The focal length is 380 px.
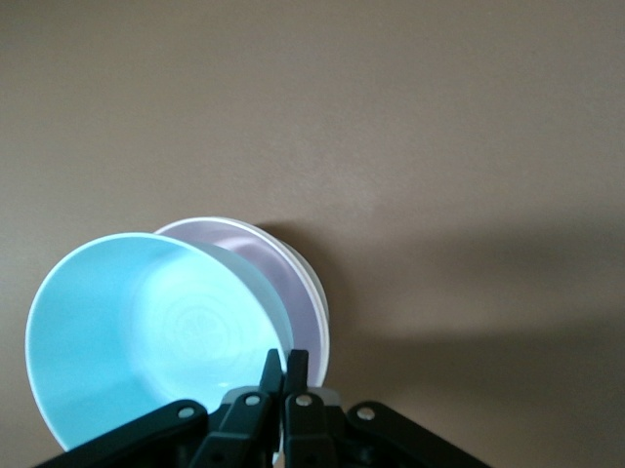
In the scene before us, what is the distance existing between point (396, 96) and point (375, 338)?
0.135 meters

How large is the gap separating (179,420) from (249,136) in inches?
6.69

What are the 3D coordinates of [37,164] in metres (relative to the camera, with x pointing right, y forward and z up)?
(-0.212, 0.287, 0.055)

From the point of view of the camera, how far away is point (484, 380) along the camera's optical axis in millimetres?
201

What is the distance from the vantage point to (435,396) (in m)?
0.208

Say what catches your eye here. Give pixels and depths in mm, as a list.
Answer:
- pink bowl [283, 268]: 220 mm

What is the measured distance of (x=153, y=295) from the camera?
19.4 cm

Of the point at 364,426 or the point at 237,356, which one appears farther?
the point at 237,356

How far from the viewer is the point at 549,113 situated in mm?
184

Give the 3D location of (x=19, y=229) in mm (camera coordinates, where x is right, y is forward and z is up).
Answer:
(-234, 295, 5)

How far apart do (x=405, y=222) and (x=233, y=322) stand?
105 mm

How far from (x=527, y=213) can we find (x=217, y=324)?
0.167 metres

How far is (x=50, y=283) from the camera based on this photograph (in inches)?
6.22

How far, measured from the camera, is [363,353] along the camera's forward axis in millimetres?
217

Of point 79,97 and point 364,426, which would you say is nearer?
point 364,426

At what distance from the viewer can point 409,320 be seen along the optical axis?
8.20 inches

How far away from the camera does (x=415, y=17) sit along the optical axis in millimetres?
200

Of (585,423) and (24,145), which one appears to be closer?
(585,423)
